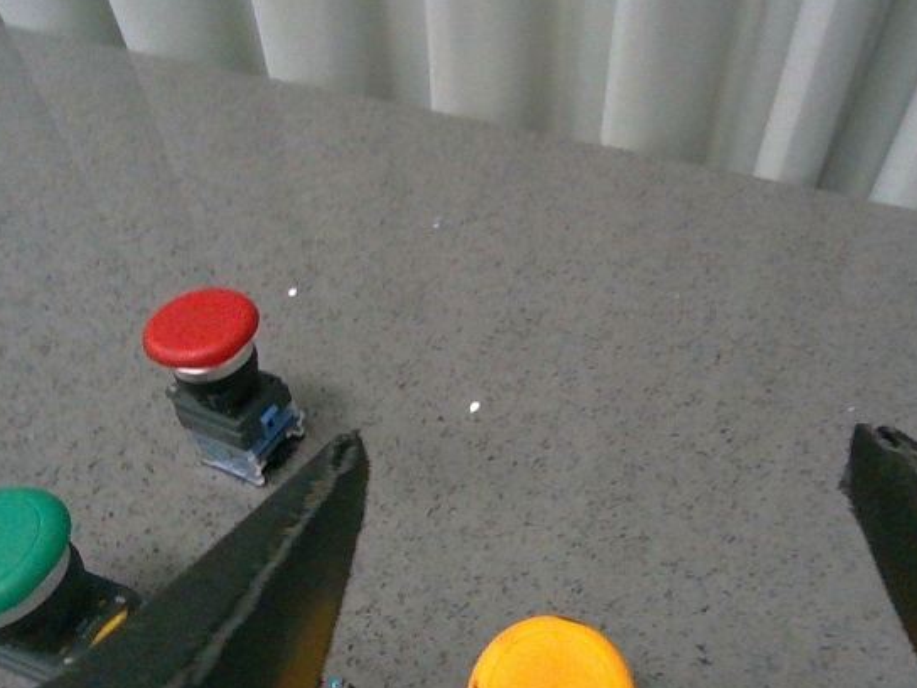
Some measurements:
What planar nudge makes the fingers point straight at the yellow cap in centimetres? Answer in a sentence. The lateral and vertical move bringing the gripper in line with the yellow cap is 0.4 centimeters to the left and 8.0 centimeters down.
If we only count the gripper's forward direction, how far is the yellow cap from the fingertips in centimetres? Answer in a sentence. Looking down the gripper's axis, the fingertips are behind the yellow cap by 1.6 centimeters.
